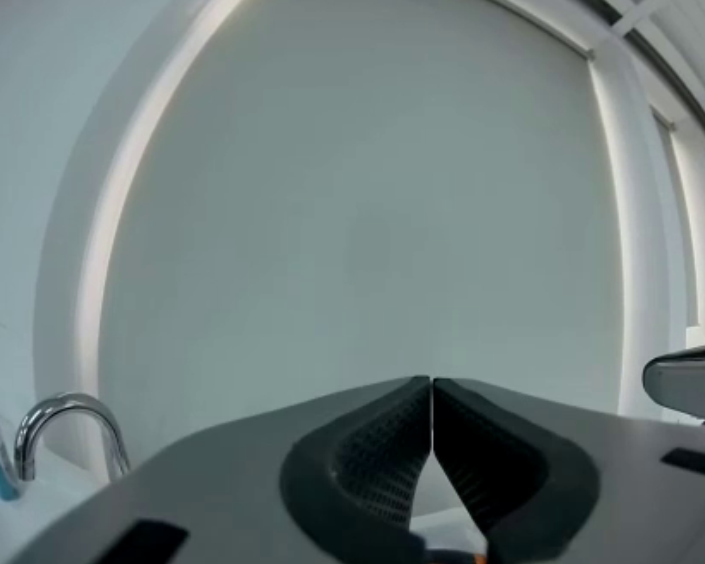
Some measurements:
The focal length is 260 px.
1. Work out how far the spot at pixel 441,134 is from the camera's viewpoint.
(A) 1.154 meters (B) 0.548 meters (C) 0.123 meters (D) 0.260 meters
(B)
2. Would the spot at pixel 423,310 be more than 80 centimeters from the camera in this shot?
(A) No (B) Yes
(A)
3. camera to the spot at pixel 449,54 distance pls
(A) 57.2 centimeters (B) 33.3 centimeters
(A)
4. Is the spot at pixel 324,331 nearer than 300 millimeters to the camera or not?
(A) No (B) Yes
(A)
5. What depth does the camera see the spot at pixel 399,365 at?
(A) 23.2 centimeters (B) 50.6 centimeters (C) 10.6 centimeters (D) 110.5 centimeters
(B)
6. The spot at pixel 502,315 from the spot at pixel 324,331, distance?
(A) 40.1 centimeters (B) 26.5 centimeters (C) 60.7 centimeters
(A)
